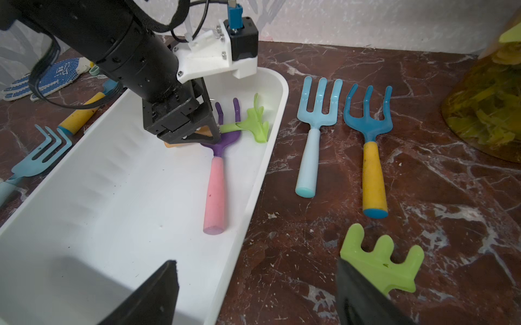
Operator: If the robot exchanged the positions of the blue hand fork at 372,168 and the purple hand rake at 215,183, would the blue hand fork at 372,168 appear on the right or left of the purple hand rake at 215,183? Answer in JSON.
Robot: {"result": "left"}
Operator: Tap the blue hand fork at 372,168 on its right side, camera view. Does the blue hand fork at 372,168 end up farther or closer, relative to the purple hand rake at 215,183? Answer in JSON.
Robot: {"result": "closer"}
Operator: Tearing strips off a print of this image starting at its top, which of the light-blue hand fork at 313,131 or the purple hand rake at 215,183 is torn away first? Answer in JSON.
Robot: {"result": "the light-blue hand fork"}
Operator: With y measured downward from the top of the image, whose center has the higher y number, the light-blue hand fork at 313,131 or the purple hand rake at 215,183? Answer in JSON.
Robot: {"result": "the purple hand rake"}
